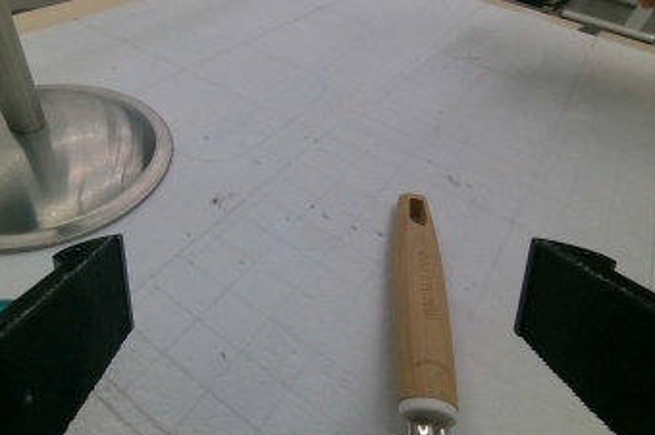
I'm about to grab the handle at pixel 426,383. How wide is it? 21mm
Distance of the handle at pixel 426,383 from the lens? 144mm
